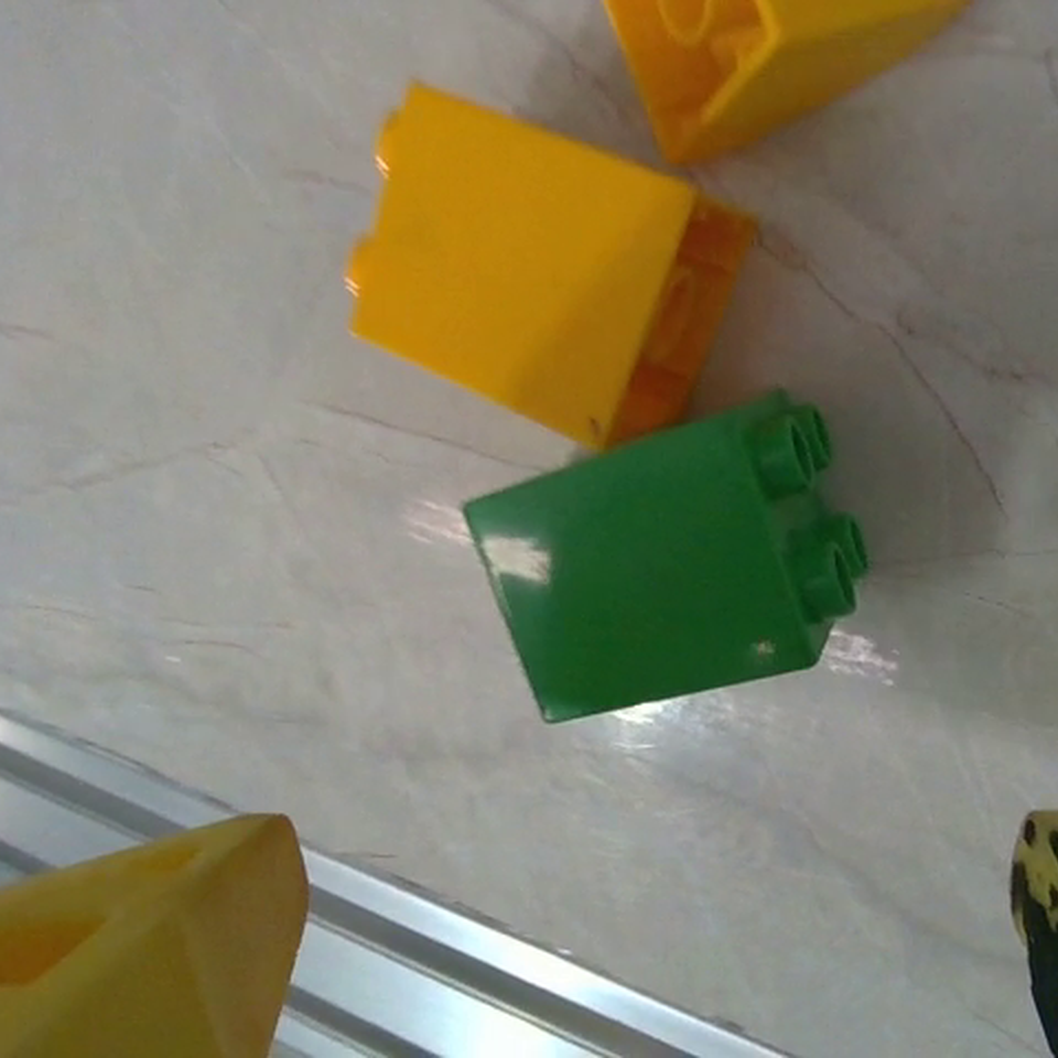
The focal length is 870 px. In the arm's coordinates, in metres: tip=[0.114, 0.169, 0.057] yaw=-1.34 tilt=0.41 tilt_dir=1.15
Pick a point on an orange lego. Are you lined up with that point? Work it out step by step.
Orange lego: pixel (532, 265)
Going straight down, the gripper lands at: (755, 688)
Error right in the picture ~ -0.019 m
Error up in the picture ~ 0.063 m
Picture right, in the arm's axes = (cos(yaw), sin(yaw)) = (cos(-1.34), sin(-1.34)) = (0.229, -0.973)
Picture up, in the arm's axes = (-sin(yaw), cos(yaw)) = (0.973, 0.229)
Move = error right * picture right + error up * picture up = -0.019 * (0.229, -0.973) + 0.063 * (0.973, 0.229) = (0.057, 0.033) m
Goal = tip + move = (0.114, 0.169) + (0.057, 0.033) = (0.171, 0.202) m
Distance to move = sqrt(0.057**2 + 0.033**2) = 0.066 m
Lined up (within 0.02 m)? 0.066 >= 0.02, so no
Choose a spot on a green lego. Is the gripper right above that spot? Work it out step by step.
Green lego: pixel (664, 563)
Going straight down, the gripper lands at: (755, 688)
Error right in the picture ~ -0.005 m
Error up in the picture ~ 0.029 m
Picture right, in the arm's axes = (cos(yaw), sin(yaw)) = (cos(-1.34), sin(-1.34)) = (0.229, -0.973)
Picture up, in the arm's axes = (-sin(yaw), cos(yaw)) = (0.973, 0.229)
Move = error right * picture right + error up * picture up = -0.005 * (0.229, -0.973) + 0.029 * (0.973, 0.229) = (0.027, 0.012) m
Goal = tip + move = (0.114, 0.169) + (0.027, 0.012) = (0.141, 0.181) m
Distance to move = sqrt(0.027**2 + 0.012**2) = 0.030 m
Lined up (within 0.02 m)? 0.030 >= 0.02, so no
